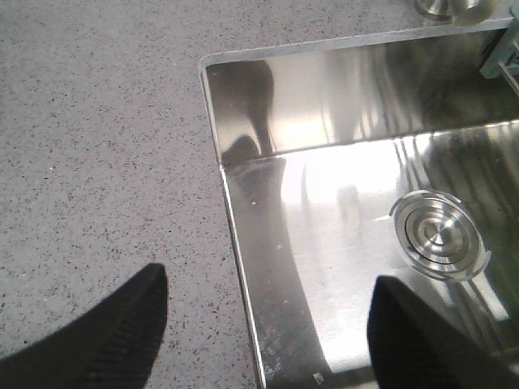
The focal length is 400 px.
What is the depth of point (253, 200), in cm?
57.6
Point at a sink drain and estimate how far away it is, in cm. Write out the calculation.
Position in the image: (439, 235)
Edge pixels: (418, 190), (458, 280)
Size in the image = √((458 - 418)² + (280 - 190)²) = 98 px
True size ≈ 13.4 cm
Distance from the camera = focal length × true size / size in the image = 400 × 13.4 / 98 = 54.7 cm
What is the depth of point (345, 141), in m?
0.626
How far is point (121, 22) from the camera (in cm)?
46.3
